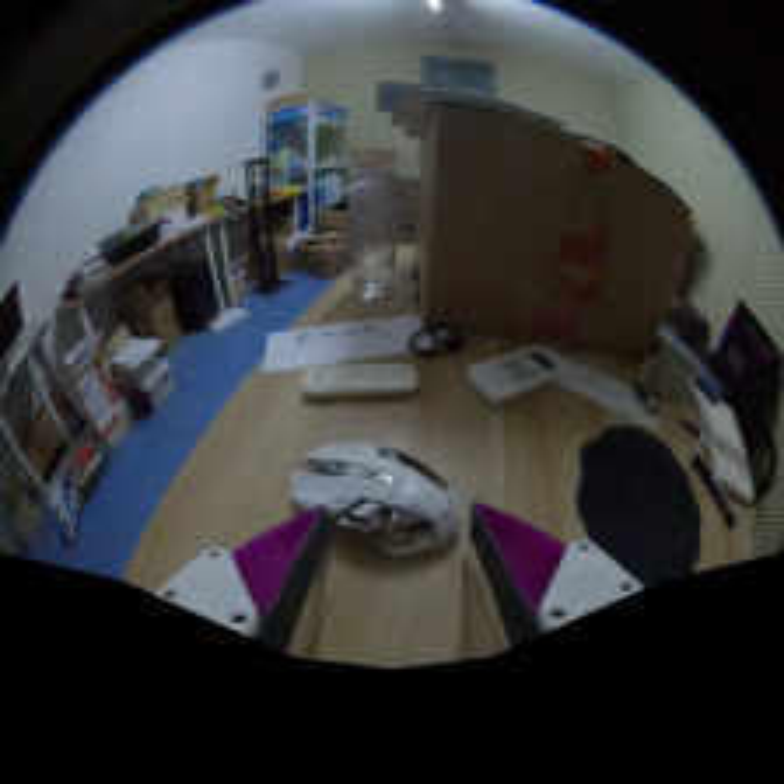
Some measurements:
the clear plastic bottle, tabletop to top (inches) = 8
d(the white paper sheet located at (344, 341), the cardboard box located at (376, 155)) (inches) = 122
